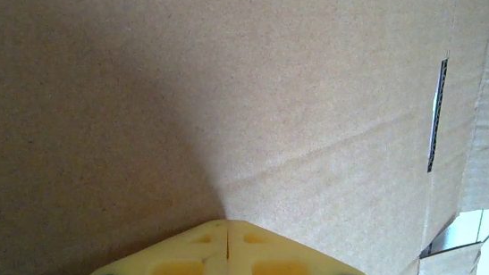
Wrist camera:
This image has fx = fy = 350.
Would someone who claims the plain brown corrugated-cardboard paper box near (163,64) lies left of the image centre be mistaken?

no

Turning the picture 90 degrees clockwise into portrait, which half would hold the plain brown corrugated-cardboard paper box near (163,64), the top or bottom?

top

